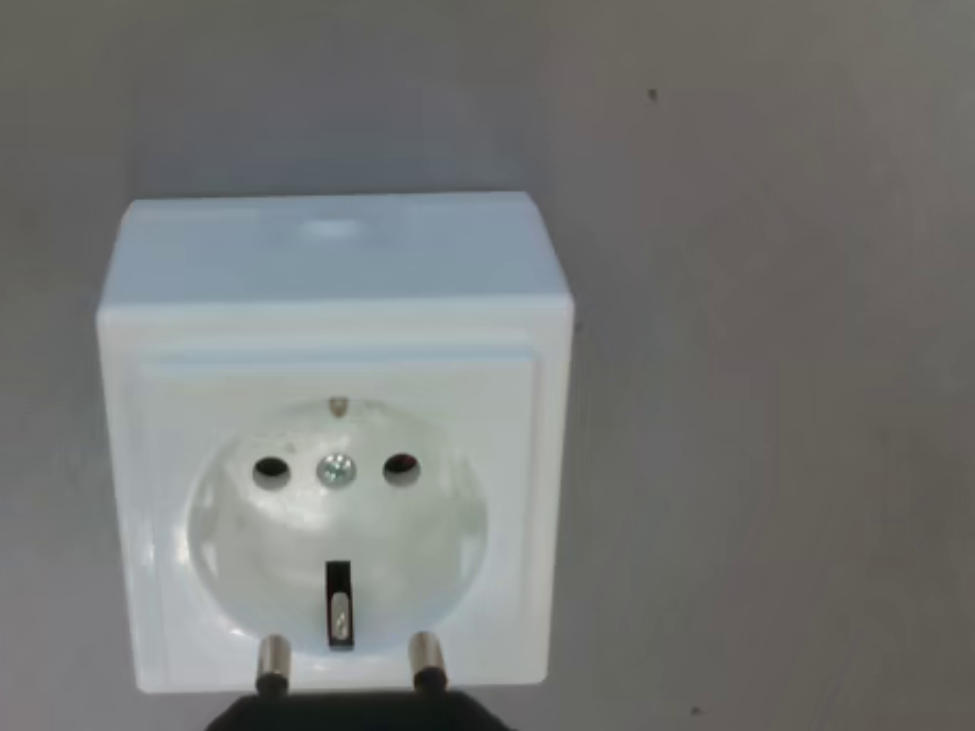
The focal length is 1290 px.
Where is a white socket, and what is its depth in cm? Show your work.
Pixel: (336, 368)
Endpoints: (112, 447), (562, 436)
Size in pixels = √((562 − 112)² + (447 − 436)²) = 450 px
Real size ≈ 5.8 cm
Distance from the camera = focal length × real size ÷ size in pixels = 1290 × 5.8 ÷ 450 = 16.6 cm
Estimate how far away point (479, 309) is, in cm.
16.0
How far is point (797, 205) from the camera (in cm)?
20.5
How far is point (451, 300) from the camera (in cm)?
16.0
